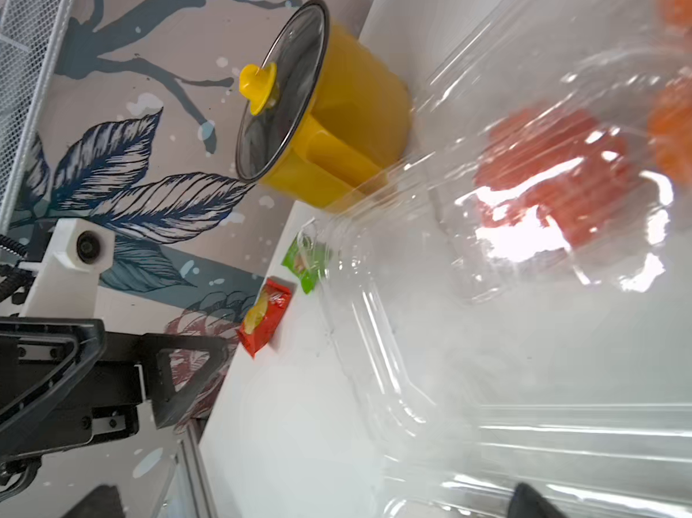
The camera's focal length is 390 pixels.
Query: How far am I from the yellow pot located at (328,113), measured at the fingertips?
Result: 29.5 centimeters
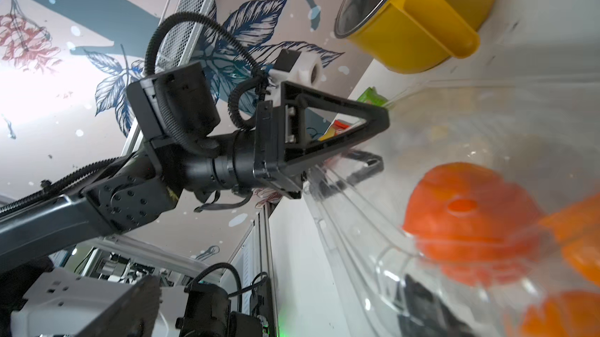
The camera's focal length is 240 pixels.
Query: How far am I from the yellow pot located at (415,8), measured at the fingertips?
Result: 26.9 centimeters
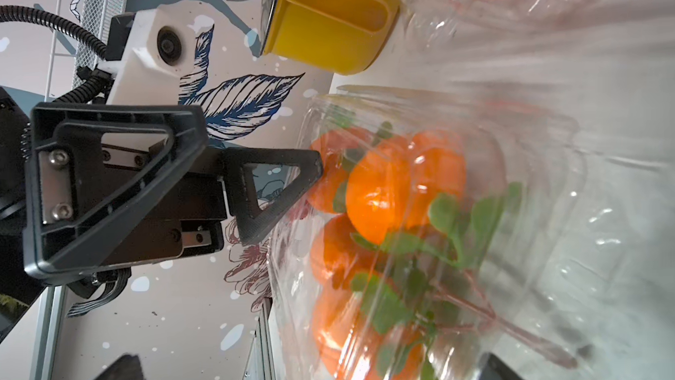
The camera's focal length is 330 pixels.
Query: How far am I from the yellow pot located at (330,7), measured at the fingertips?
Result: 26.6 centimeters
